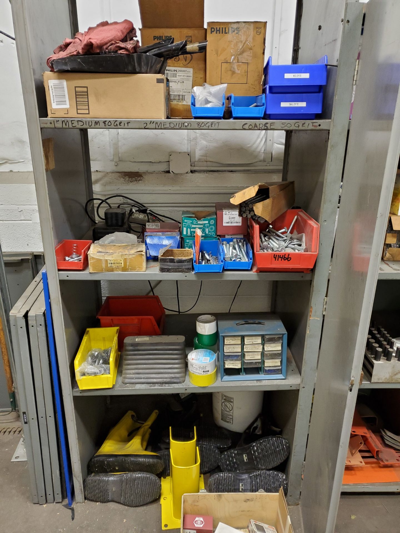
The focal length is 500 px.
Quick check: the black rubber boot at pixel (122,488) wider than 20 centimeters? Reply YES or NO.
NO
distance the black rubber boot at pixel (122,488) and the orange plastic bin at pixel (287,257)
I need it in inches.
around 46.3 inches
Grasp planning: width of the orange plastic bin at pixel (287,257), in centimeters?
around 20.1 centimeters
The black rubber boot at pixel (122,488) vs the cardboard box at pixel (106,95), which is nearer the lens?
the cardboard box
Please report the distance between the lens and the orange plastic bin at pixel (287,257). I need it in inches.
around 68.5 inches
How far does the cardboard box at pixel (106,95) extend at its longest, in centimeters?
around 39.1 centimeters
